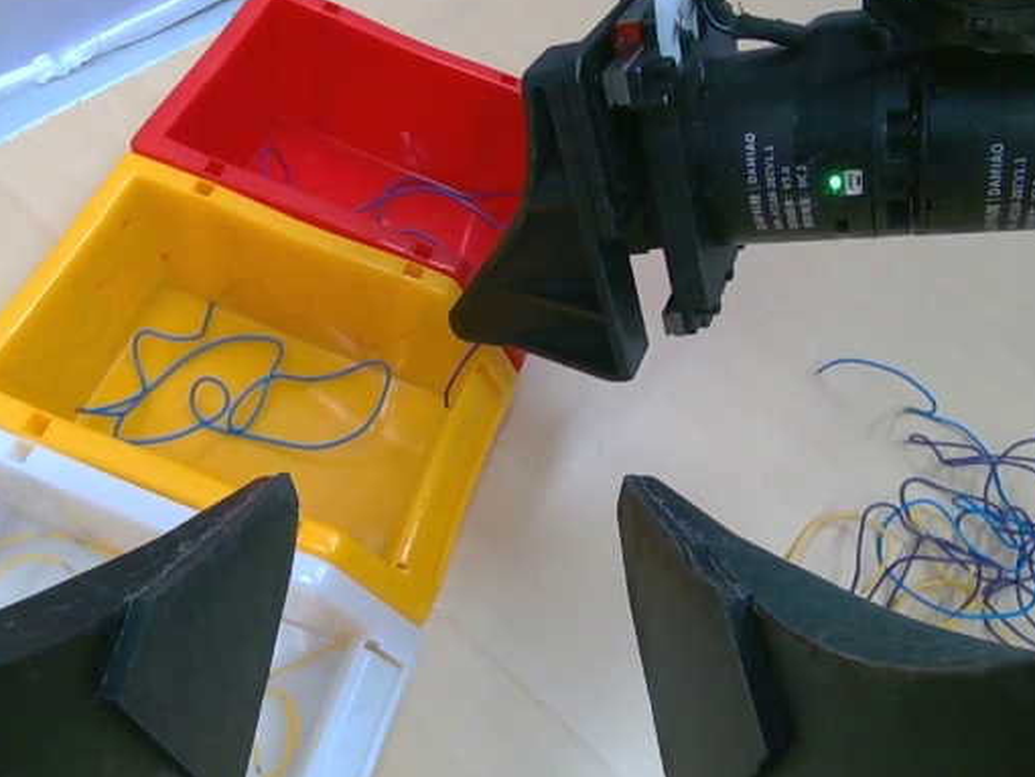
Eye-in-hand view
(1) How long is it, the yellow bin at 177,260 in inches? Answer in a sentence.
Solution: That's around 7.1 in.
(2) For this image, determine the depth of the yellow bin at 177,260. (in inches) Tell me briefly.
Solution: 13.8 in.
